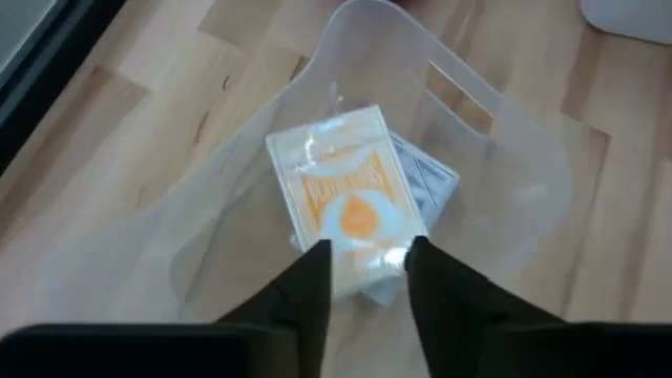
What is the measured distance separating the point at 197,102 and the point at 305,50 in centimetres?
8.1

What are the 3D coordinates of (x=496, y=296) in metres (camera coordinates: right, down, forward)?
(0.032, 0.021, 0.068)

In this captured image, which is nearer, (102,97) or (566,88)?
(102,97)

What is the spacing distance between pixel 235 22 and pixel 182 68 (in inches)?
1.96

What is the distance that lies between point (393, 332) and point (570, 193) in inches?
6.14

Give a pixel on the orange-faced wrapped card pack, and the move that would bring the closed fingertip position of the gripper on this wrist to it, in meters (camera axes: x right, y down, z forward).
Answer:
(347,200), offset (-0.006, -0.015, 0.065)

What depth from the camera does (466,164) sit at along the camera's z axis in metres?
0.23

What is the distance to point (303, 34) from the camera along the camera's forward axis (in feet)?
0.79

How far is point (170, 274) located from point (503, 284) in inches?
8.13

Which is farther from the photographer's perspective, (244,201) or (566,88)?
(566,88)

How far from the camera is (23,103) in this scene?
196 mm

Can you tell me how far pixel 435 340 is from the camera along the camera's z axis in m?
0.08

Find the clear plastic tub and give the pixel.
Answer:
(494, 147)

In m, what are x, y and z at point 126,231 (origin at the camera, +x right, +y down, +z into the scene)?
(-0.128, 0.024, 0.203)

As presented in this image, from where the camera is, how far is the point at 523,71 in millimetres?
251

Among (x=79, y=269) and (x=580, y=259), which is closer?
(x=79, y=269)

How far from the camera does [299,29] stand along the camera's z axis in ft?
0.79

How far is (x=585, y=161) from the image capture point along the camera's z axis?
24.1 cm

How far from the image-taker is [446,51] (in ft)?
0.81
